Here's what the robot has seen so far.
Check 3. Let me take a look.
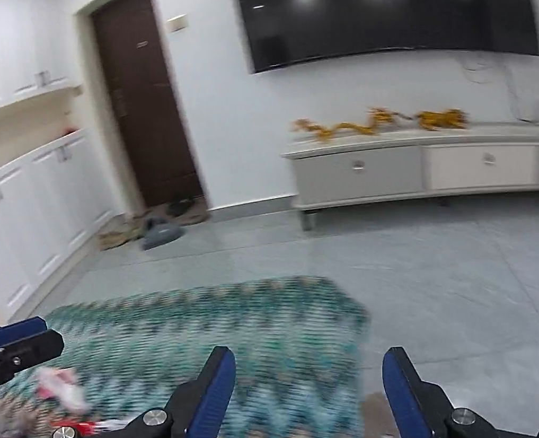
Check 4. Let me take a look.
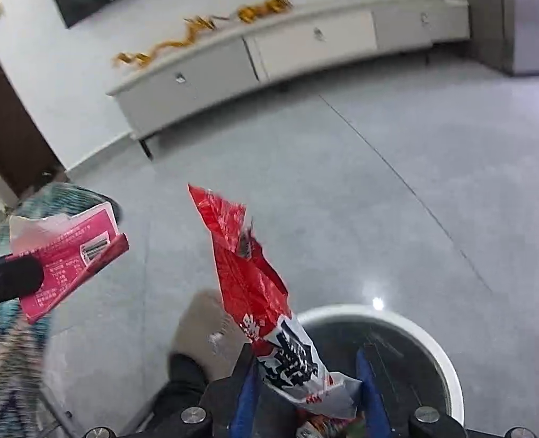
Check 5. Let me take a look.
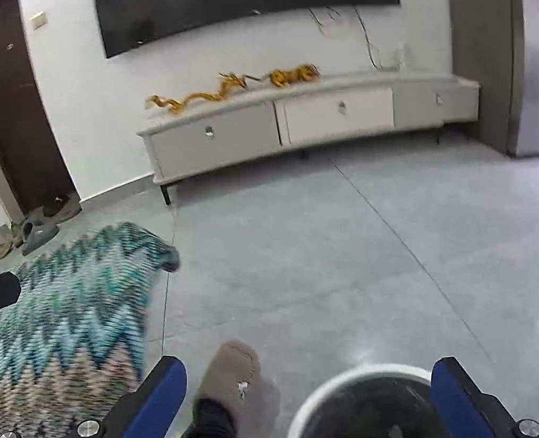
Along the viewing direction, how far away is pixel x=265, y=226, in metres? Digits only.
1.25

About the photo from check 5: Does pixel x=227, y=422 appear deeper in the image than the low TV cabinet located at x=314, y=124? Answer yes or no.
No

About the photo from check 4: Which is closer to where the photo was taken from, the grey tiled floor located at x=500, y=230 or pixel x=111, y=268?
grey tiled floor located at x=500, y=230

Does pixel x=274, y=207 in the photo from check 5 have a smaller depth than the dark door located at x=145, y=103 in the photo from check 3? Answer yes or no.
Yes

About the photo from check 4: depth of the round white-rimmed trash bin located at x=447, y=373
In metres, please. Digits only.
0.26

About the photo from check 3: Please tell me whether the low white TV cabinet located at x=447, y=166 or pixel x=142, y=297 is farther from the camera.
low white TV cabinet located at x=447, y=166

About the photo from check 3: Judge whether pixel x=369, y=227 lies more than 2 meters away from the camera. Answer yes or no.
No

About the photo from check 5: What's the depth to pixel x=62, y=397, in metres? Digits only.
0.21

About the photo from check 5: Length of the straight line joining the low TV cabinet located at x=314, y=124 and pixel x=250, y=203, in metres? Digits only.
0.50

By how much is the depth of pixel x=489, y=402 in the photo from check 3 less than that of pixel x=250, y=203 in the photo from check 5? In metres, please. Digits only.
0.87

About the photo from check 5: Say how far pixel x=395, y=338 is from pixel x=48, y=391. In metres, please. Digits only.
0.73

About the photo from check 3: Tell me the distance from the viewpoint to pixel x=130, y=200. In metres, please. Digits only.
2.74

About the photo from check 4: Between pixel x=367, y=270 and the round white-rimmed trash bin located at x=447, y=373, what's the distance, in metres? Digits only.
0.44

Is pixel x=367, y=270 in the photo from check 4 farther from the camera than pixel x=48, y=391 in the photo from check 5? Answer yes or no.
Yes

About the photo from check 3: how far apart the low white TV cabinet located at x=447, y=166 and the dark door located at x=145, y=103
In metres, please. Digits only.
2.30

